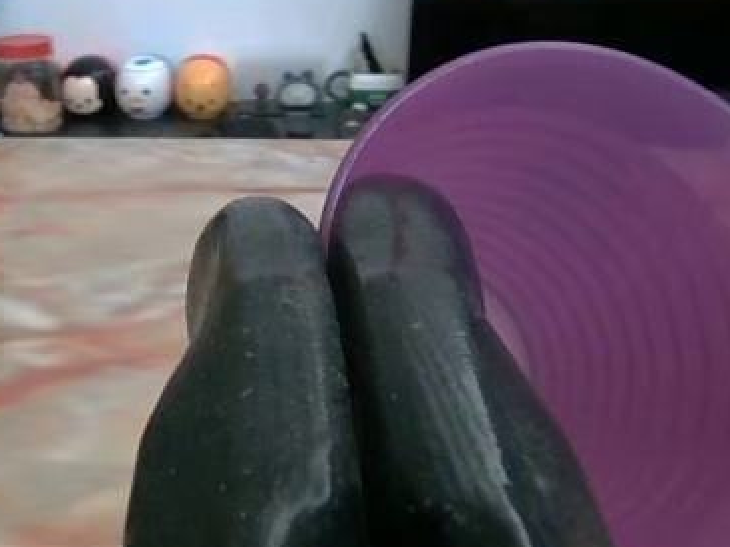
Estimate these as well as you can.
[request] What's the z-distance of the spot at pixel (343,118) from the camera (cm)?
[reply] Roughly 141.4 centimetres.
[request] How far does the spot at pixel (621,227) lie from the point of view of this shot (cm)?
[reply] The spot at pixel (621,227) sits about 14.1 centimetres away.
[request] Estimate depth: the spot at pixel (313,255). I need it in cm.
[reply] Its depth is about 8.7 centimetres.
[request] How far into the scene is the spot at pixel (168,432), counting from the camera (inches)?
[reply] The depth is 2.5 inches.
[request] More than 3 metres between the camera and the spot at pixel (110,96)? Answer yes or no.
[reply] No.
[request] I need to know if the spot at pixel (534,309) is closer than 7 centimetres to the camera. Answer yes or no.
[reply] No.
